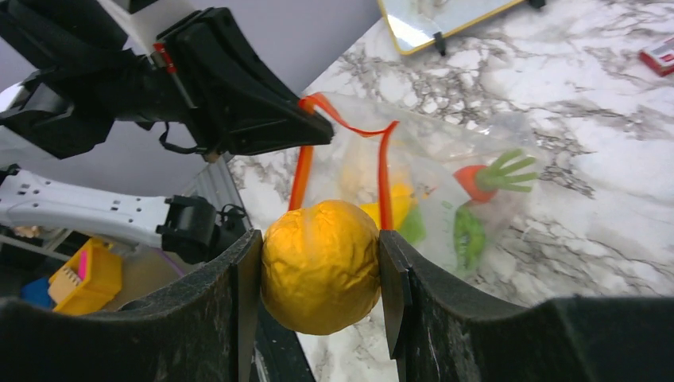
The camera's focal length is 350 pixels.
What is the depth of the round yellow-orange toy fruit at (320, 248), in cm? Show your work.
Real span: about 5.1 cm
Edge pixels: (320, 202), (320, 335)
Apparent span = 335 - 202 = 133 px
Depth = focal length * real span / apparent span = 350 * 5.1 / 133 = 13.4 cm
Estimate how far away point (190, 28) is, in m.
0.222
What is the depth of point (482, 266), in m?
0.384
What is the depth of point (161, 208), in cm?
49.3
